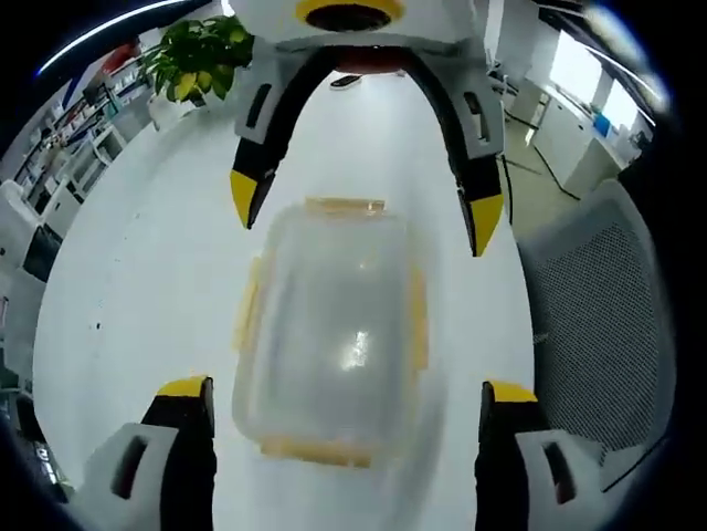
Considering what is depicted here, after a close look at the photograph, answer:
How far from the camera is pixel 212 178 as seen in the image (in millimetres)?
310

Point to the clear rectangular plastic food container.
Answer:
[329, 343]

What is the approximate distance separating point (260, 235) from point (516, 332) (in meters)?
0.30

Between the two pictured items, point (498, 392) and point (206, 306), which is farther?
point (206, 306)

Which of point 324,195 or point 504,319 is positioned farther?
point 324,195

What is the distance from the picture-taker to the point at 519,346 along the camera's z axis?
19.0 cm

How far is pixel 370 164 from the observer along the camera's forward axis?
12.06 inches

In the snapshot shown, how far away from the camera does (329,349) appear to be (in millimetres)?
197

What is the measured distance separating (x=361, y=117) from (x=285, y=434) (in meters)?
0.49

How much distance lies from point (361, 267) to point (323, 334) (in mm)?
76

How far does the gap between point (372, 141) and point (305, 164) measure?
0.392 ft

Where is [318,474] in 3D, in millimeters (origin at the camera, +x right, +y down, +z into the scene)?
(-27, 172, 145)

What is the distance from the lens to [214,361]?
0.19m

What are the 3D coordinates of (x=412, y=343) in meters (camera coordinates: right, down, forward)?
(0.056, 0.062, 0.198)

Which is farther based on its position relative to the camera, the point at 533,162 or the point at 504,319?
the point at 533,162

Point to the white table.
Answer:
(133,254)

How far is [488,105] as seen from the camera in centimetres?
7.3

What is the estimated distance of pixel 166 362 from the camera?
7.27 inches

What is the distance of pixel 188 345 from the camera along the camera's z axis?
0.639ft
